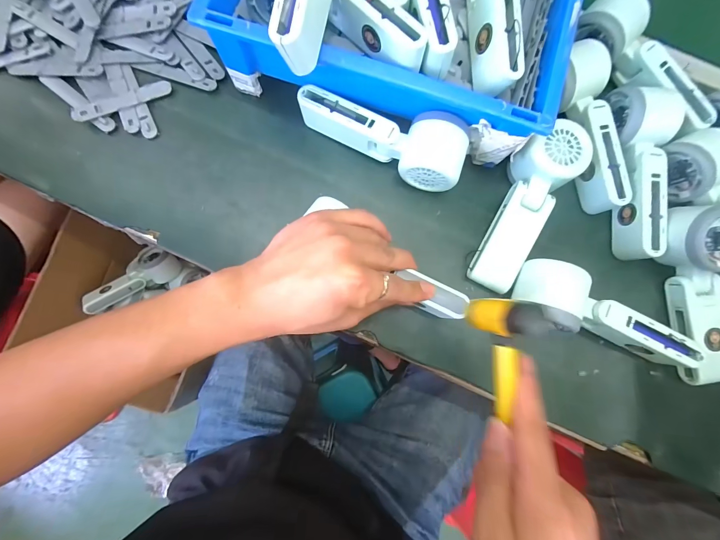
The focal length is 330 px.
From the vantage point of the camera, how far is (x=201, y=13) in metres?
0.265

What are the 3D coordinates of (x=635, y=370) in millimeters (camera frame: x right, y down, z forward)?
(273, 100, 326)

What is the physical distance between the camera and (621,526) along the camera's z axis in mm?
486

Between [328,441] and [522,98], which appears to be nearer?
[522,98]

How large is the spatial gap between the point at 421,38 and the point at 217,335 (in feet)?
0.890

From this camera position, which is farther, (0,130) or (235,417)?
(235,417)

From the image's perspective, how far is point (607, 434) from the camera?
31.9 centimetres

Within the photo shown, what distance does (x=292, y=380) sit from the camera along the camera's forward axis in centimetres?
50.8

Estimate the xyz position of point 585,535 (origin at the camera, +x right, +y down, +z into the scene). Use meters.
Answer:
(0.130, 0.153, 0.190)

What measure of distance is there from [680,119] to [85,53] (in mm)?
586

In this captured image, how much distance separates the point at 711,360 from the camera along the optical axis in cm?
30.7

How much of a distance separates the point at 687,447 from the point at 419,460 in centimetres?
28.4

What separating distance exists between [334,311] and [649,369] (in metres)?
0.325

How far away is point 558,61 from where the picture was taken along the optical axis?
0.899 ft

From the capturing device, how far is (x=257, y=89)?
0.341m

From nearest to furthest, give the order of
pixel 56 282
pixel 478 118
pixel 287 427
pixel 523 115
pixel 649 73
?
pixel 523 115, pixel 478 118, pixel 649 73, pixel 287 427, pixel 56 282

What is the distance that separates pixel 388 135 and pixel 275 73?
0.124 metres

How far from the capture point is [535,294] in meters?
0.294

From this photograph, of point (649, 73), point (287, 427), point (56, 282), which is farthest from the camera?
point (56, 282)

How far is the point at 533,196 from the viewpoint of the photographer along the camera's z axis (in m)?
0.313

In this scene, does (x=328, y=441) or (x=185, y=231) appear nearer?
(x=185, y=231)

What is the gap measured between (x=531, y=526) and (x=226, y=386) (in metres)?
0.418

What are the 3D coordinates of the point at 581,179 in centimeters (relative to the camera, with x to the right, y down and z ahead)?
(22.7, -9.2, 33.8)
